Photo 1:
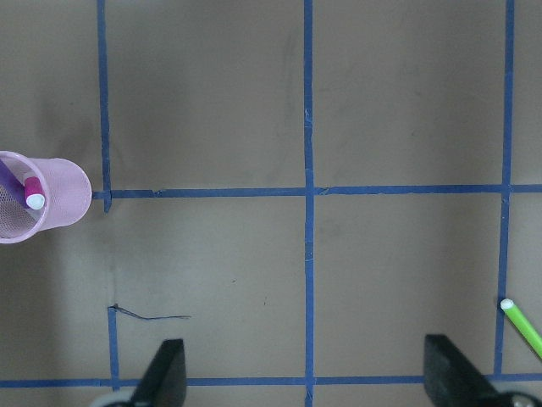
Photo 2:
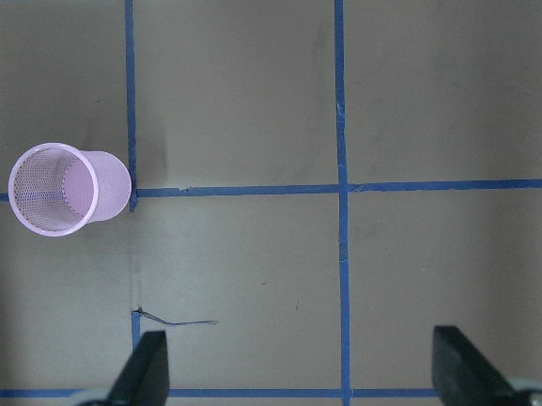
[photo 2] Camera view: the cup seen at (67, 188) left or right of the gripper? left
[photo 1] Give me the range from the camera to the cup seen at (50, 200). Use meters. around 0.365 m
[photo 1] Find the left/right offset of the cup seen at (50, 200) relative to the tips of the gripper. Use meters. 0.220 m left
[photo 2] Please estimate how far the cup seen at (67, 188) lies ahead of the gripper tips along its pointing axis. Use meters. around 0.353 m
